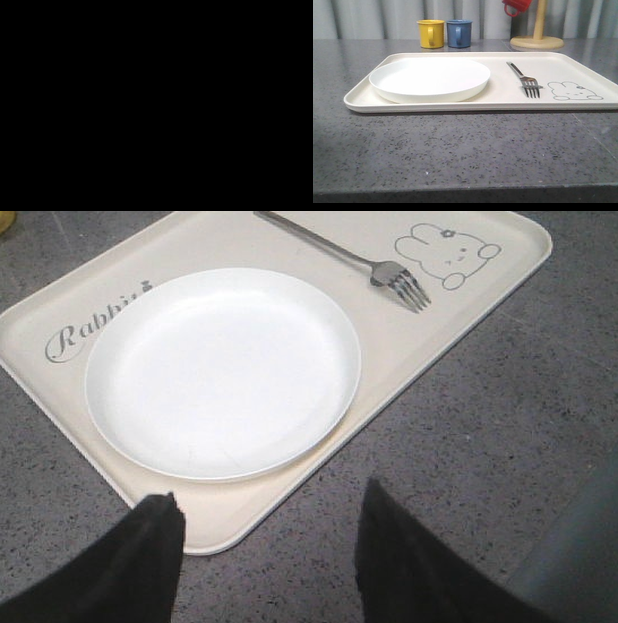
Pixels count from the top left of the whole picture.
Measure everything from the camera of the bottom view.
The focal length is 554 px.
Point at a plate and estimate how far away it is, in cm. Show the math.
Location: (222, 369)
Opposite edges: (88, 408), (358, 341)
Apparent span = sqrt((358 - 88)^2 + (408 - 341)^2) = 278 px
True span: about 18.3 cm
Distance = focal length * true span / apparent span = 554 * 18.3 / 278 = 36.5 cm
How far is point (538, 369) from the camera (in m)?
0.375
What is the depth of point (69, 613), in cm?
7.2
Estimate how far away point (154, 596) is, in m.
0.101
